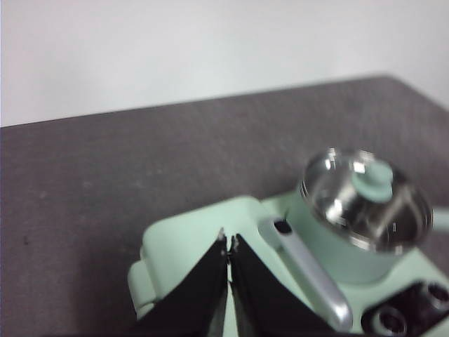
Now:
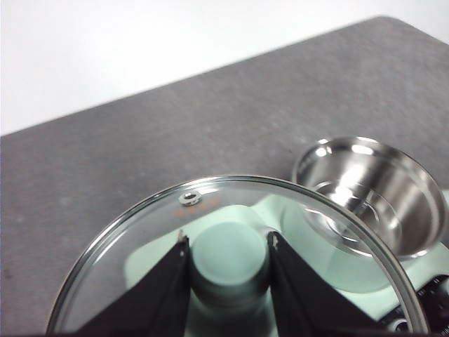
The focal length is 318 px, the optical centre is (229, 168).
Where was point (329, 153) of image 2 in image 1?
[333, 167]
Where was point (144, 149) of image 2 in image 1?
[163, 152]
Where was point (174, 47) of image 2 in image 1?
[201, 69]
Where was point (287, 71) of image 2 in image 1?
[297, 106]
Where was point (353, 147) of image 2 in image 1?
[355, 164]
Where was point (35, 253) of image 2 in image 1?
[54, 225]
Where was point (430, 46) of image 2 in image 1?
[426, 104]
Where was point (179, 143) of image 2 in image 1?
[195, 151]
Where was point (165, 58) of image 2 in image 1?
[192, 78]
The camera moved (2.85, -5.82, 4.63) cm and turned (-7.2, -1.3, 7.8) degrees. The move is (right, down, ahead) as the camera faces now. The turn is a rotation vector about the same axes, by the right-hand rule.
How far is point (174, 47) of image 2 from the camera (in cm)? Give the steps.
In image 1: (201, 69)
Lens distortion: small
Without the rotation = (201, 69) rotated by (7.2, 1.3, -7.8) degrees = (191, 28)
Parallax in y = 28 - 47 = -19 px
Pixels from centre = 28 - 168 = -140 px
Depth = (focal length * move down - pixels from centre * move ahead) / parallax = (318 * (-5.82) - (-140) * 4.63) / (-19) = (-1850.76 - (-648.2)) / (-19) = -1202.56 / (-19) = 63.3 cm
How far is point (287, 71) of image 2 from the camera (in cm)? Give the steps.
In image 1: (297, 106)
Lens distortion: small
Without the rotation = (297, 106) rotated by (7.2, 1.3, -7.8) degrees = (295, 53)
Parallax in y = 53 - 71 = -18 px
Pixels from centre = 53 - 168 = -115 px
Depth = (focal length * move down - pixels from centre * move ahead) / parallax = (318 * (-5.82) - (-115) * 4.63) / (-18) = (-1850.76 - (-532.45)) / (-18) = -1318.31 / (-18) = 73.2 cm
